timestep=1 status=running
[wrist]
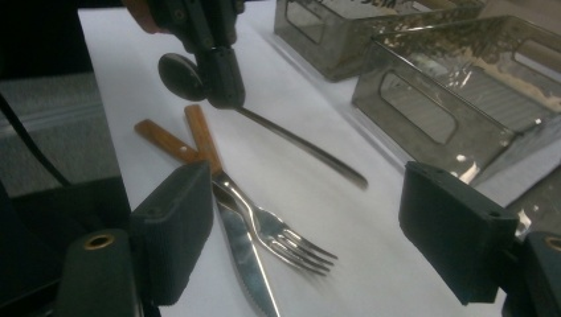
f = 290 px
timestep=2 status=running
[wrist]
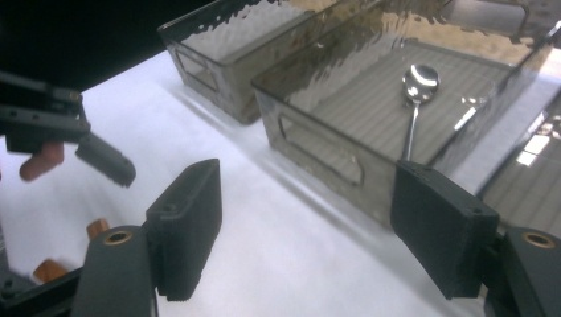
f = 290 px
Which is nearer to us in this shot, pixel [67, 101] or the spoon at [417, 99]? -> Pixel [67, 101].
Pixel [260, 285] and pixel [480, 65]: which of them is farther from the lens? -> Pixel [480, 65].
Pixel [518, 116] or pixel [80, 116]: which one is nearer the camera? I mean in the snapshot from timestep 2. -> Pixel [80, 116].
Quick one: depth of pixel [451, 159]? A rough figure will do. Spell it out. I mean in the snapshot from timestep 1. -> Two hundred forty millimetres.
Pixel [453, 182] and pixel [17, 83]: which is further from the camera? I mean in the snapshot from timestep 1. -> Pixel [17, 83].
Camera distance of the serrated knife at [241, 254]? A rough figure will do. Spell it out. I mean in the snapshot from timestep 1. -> One hundred ninety millimetres.
